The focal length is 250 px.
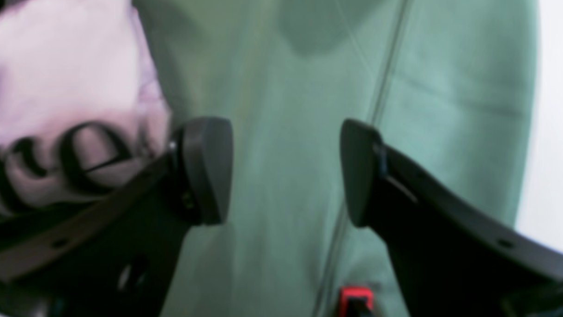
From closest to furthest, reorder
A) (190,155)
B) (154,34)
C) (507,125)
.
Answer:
(190,155)
(154,34)
(507,125)

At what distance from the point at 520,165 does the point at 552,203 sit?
6.0 cm

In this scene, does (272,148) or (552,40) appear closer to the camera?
(272,148)

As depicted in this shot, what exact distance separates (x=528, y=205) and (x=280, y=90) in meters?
0.289

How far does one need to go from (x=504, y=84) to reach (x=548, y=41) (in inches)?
3.52

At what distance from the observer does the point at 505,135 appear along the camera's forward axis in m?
0.263

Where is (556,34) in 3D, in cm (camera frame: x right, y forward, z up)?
(32.5, 28.5, 14.6)

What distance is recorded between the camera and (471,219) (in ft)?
0.190

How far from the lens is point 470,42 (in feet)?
0.862

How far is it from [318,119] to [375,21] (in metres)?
0.115

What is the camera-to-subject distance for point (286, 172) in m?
0.225

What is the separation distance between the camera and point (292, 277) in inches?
8.78

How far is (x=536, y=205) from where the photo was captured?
26.5cm

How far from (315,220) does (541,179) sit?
259 mm

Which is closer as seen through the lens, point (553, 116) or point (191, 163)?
point (191, 163)

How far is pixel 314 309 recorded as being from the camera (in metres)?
0.225

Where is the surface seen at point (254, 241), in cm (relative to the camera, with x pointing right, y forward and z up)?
(-2.3, 21.9, -7.1)

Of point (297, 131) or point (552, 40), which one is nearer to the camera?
point (297, 131)

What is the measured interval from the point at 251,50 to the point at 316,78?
2.48 inches

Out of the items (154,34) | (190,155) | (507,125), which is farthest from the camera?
(507,125)

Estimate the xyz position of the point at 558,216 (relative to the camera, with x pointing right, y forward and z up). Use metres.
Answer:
(0.306, 0.270, -0.064)

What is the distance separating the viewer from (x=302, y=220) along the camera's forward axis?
226 mm

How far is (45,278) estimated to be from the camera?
46mm
